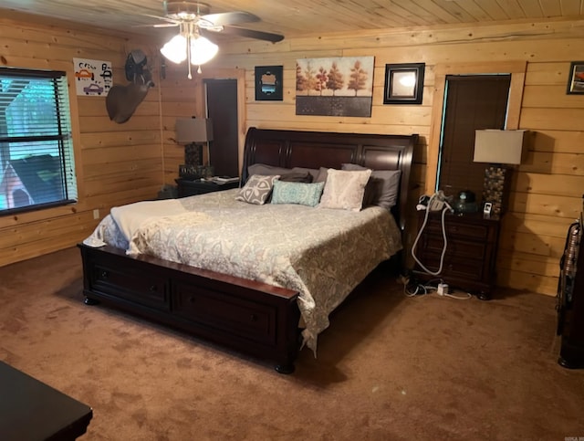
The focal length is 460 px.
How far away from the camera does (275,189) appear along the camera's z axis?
4281 millimetres

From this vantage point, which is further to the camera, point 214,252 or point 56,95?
point 56,95

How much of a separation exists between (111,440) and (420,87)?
3.66 meters

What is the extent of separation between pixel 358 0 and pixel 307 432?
2.76 m

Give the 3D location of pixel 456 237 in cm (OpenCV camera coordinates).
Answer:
(140, 15, 392)

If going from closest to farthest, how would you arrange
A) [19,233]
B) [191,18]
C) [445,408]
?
1. [445,408]
2. [191,18]
3. [19,233]

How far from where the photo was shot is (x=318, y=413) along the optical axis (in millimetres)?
2398

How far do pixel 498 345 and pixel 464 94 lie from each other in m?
2.22

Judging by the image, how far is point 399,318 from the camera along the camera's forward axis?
11.5 ft

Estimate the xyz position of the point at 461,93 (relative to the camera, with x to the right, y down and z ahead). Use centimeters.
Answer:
(151, -114, 414)

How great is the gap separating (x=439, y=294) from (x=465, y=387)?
139cm

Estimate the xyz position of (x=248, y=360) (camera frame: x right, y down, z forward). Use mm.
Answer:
(-271, 873, 2895)

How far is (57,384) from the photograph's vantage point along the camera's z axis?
2.59 meters

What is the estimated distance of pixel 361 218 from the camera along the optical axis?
3.74 m

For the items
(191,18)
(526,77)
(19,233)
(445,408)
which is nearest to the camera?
(445,408)

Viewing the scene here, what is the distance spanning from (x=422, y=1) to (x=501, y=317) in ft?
7.85

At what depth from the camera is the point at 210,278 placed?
2.93 meters

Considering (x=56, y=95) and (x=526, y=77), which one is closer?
(x=526, y=77)

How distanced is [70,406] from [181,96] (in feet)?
16.7

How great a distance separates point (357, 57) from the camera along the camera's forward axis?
14.7 ft

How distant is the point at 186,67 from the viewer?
18.2 feet

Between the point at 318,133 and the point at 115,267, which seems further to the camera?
the point at 318,133

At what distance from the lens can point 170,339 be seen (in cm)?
313
